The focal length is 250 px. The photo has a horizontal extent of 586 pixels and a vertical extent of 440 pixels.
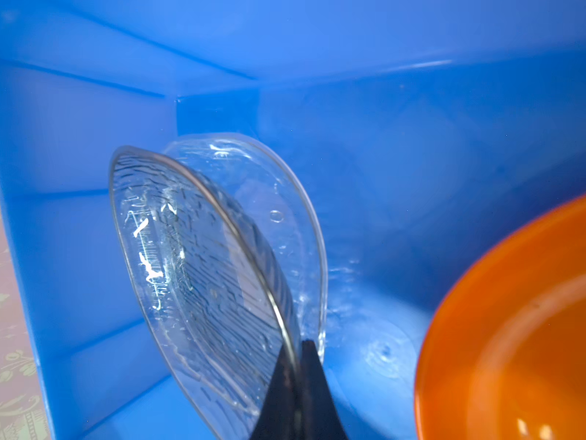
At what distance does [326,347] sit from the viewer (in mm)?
131

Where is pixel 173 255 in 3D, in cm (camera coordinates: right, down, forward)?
(-7.6, 2.1, 15.8)

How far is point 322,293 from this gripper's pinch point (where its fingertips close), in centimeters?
3.8

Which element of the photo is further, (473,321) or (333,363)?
(333,363)

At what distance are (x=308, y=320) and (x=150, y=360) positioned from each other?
0.505 feet

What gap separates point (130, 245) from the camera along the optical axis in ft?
0.551

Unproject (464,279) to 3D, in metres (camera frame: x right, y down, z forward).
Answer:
(0.050, 0.016, 0.072)

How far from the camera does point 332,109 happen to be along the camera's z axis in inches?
4.22

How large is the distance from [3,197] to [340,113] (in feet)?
0.575

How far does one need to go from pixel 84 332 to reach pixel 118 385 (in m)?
0.051

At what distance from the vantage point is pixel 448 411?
84mm

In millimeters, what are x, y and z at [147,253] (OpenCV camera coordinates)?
(-97, 21, 166)

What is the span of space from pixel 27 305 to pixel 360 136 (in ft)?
0.664

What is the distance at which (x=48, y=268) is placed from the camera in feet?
0.487

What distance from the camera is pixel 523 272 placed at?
0.215 ft

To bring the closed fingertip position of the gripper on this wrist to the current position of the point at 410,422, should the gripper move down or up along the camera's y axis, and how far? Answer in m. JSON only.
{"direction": "down", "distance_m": 0.035}

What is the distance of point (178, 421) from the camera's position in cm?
18.5

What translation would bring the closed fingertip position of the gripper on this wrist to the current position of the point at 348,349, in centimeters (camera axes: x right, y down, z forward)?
(2.8, 1.2, 2.8)

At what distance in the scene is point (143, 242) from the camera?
164 mm

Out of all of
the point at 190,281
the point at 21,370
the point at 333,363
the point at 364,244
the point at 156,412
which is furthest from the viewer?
the point at 21,370

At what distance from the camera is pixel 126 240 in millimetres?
167

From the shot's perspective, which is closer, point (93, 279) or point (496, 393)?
point (496, 393)

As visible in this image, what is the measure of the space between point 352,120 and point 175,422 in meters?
0.226

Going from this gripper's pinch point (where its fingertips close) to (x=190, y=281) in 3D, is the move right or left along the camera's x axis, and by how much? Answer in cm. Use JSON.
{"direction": "left", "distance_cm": 6.3}

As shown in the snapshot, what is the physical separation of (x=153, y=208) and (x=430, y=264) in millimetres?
149

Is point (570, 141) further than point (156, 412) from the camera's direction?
No

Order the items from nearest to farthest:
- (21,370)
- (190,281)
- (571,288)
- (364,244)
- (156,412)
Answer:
(571,288)
(364,244)
(190,281)
(156,412)
(21,370)
